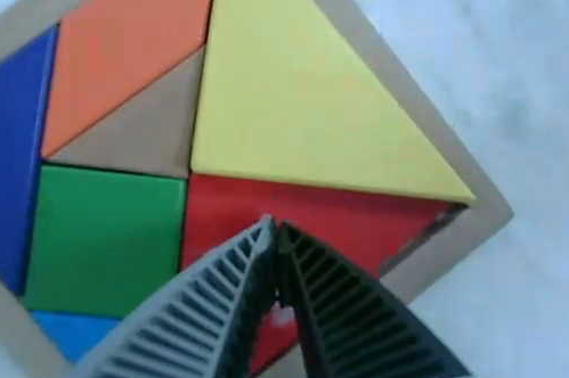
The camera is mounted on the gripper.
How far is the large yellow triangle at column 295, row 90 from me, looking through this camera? 0.129 meters
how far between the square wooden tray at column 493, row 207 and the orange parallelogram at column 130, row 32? 0.101 meters
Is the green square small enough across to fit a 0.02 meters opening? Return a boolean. false
